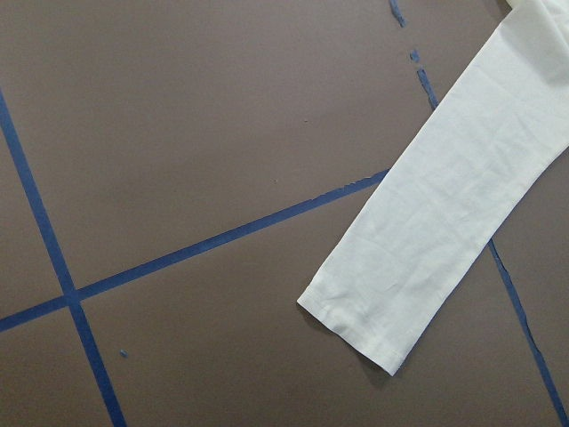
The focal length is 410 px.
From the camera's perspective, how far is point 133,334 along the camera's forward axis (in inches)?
14.17

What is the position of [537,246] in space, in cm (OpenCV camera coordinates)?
(27.7, 3.4, 45.2)

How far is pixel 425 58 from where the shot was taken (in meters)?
0.452

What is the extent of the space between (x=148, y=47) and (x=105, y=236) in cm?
18.2

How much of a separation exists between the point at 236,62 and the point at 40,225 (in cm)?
23.3

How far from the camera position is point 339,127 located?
1.383 ft

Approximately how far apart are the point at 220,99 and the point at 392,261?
0.761 feet

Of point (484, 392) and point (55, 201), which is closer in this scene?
point (55, 201)

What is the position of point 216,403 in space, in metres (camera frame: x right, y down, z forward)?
(-0.061, 0.166, 0.367)

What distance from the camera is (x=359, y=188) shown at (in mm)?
419

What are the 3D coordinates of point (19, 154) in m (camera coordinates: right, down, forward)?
(-0.231, -0.054, 0.358)

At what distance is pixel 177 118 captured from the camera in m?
0.390

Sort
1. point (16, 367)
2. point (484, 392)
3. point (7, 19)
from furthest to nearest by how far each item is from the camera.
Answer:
point (484, 392) → point (7, 19) → point (16, 367)

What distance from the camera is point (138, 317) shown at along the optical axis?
363 millimetres

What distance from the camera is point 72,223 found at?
1.183 ft

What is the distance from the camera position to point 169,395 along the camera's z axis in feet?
1.181

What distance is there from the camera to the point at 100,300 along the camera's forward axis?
14.09 inches

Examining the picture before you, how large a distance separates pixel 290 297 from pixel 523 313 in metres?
0.254

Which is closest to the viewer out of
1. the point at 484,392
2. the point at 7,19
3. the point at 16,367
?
the point at 16,367

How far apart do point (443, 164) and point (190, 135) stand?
0.262m

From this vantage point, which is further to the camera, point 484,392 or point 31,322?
point 484,392

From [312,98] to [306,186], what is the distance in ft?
0.299

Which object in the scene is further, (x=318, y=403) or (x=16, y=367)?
(x=318, y=403)
